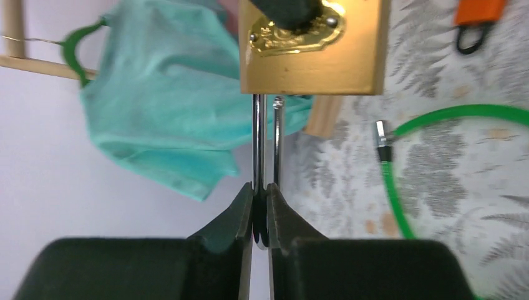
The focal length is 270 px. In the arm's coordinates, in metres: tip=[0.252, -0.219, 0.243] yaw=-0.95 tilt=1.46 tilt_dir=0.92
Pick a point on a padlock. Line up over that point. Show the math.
Padlock: at (312, 62)
Spot straight below the gripper: (524, 211)
Offset right in the image ≈ 0.078 m (measured parallel to the ground, though from here the point appears left of the landing spot)
Offset up in the image ≈ 0.021 m
Image right, in the arm's axes = (cos(yaw), sin(yaw)) = (cos(-0.95), sin(-0.95)) = (0.582, -0.813)
Image up, in the arm's axes = (-sin(yaw), cos(yaw)) = (0.813, 0.582)
Move = offset right * image right + offset up * image up = 0.078 * (0.582, -0.813) + 0.021 * (0.813, 0.582) = (0.062, -0.051) m
Goal = tip + move = (0.252, -0.219) + (0.062, -0.051) = (0.314, -0.270) m
Distance to move = sqrt(0.062^2 + (-0.051)^2) = 0.080 m
Already lined up (within 0.02 m)? 0.080 >= 0.02, so no
